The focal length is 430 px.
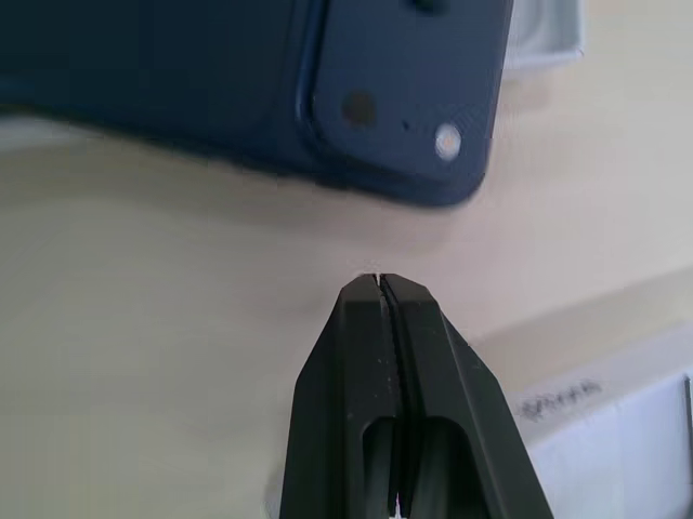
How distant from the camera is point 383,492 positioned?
61mm

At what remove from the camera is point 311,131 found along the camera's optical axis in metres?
0.10

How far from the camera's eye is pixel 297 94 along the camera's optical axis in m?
0.09

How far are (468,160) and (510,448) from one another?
2.82 inches

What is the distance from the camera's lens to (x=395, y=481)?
6.3cm

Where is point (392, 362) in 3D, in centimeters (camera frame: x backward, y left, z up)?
(-6.7, -0.8, -1.6)

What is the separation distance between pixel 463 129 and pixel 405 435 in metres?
0.08

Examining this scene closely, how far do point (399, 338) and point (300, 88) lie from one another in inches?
2.32

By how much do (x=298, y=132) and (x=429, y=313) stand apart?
49mm

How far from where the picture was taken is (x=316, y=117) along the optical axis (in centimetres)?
9.3

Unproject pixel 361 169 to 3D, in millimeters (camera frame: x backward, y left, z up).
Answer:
(-100, -5, 21)

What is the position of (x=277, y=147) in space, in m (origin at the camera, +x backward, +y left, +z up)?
(-0.095, 0.014, 0.025)

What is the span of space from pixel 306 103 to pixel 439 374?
64 mm

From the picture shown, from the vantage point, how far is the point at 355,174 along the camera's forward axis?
0.10 metres

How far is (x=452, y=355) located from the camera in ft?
0.22

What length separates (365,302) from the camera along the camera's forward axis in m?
0.08

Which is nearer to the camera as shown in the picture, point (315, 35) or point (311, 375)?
point (311, 375)

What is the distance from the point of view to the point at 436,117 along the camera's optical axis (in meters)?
0.10

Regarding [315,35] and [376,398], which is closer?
[376,398]

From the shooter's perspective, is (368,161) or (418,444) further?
(368,161)
